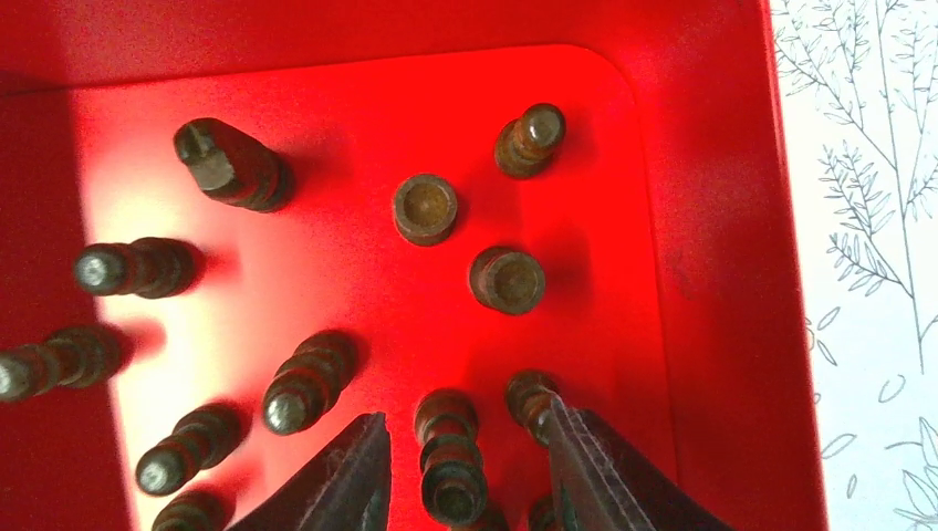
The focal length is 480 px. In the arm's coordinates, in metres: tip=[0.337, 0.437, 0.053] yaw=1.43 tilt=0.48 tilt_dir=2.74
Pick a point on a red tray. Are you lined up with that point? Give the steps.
Red tray: at (663, 329)
Spot straight below the gripper: (477, 428)
Gap right in the image ≈ 0.057 m
Gap up in the image ≈ 0.017 m
Image right, in the arm's axes = (cos(yaw), sin(yaw)) = (cos(1.43), sin(1.43)) = (0.140, 0.990)
Image up, in the arm's axes = (-sin(yaw), cos(yaw)) = (-0.990, 0.140)
Move = gap right × image right + gap up × image up = 0.057 × (0.140, 0.990) + 0.017 × (-0.990, 0.140) = (-0.009, 0.059) m
New position = tip + move = (0.337, 0.437) + (-0.009, 0.059) = (0.328, 0.496) m
Length of the move = √((-0.009)² + 0.059²) = 0.060 m
Lined up (within 0.02 m)? 0.060 ≥ 0.02, so no
